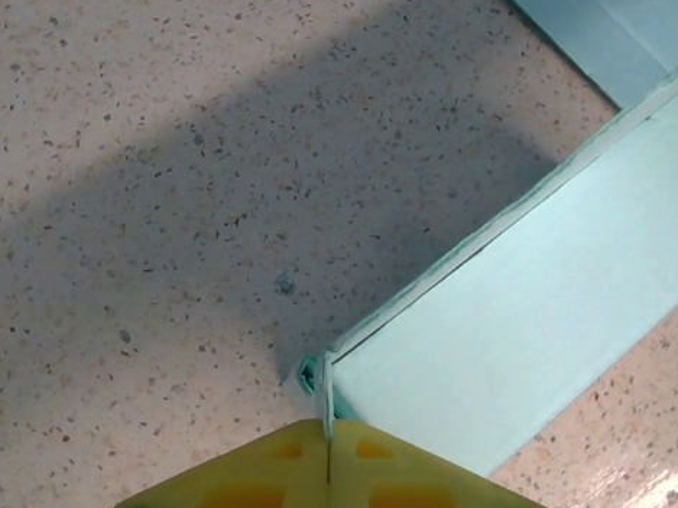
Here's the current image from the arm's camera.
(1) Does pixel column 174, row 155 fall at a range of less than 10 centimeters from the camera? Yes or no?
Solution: No
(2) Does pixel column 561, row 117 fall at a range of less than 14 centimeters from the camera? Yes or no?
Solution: No
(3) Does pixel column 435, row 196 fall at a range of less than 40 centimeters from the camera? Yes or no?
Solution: Yes
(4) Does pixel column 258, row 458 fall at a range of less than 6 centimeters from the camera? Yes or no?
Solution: No
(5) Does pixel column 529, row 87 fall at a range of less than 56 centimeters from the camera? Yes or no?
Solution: Yes
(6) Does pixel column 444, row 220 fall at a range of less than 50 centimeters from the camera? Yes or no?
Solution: Yes
